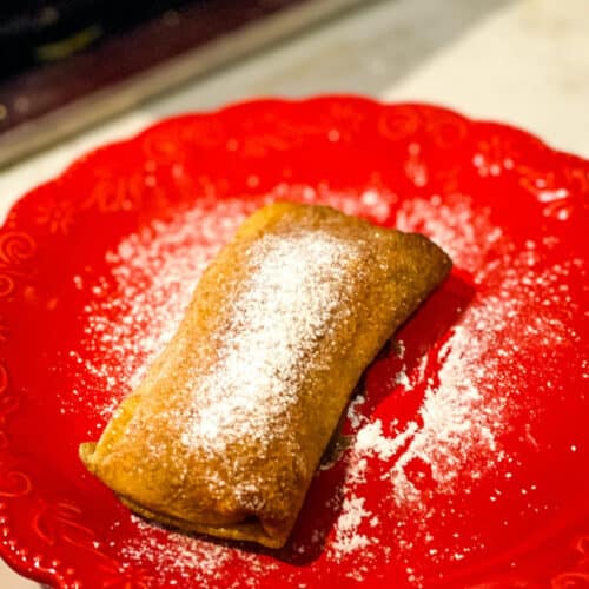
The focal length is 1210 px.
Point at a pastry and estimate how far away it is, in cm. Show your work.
Position in the image: (260, 372)
Edge pixels: (147, 517), (374, 227)
Size in pixels = √((374 − 147)² + (517 − 227)²) = 368 px
Physical size ≈ 11.0 cm
Depth = focal length × physical size ÷ size in pixels = 1210 × 11.0 ÷ 368 = 36.2 cm
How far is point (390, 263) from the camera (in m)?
0.393
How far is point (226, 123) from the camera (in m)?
0.460
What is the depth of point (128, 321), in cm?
40.8
